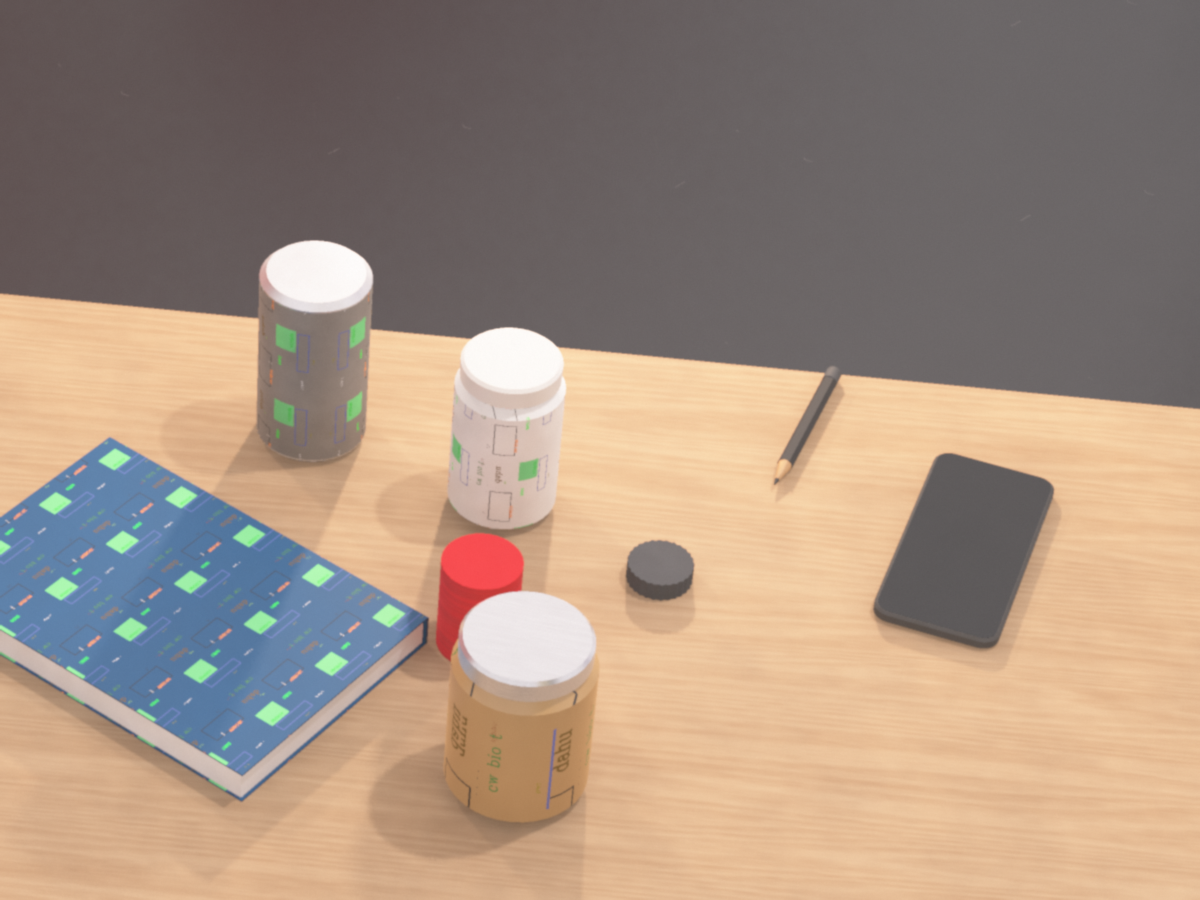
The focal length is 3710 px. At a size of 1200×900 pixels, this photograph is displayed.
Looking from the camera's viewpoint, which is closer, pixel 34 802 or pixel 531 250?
pixel 34 802

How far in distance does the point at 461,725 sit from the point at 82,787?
211 millimetres

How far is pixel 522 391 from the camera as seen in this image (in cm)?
211.3

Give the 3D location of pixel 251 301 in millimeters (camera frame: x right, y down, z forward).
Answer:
(-350, -149, 3720)

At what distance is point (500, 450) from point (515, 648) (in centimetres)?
21.1

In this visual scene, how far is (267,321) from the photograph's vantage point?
7.083 ft

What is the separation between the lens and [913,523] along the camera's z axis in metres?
2.204

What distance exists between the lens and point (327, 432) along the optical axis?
2.199 meters

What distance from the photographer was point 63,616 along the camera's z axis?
207.0cm

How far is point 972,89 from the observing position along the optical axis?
13.454ft

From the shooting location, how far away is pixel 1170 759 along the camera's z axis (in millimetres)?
2081

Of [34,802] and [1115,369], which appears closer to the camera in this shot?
[34,802]

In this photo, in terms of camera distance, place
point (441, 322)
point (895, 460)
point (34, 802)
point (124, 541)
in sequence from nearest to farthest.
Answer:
point (34, 802), point (124, 541), point (895, 460), point (441, 322)

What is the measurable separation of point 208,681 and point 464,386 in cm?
23.2

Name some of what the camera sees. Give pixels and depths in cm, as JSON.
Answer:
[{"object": "jar", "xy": [506, 429], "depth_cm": 212.6}]

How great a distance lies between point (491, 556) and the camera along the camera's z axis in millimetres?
2074

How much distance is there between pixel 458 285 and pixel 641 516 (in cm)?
158.6

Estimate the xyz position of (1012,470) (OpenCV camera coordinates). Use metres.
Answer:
(0.250, 0.012, 2.248)
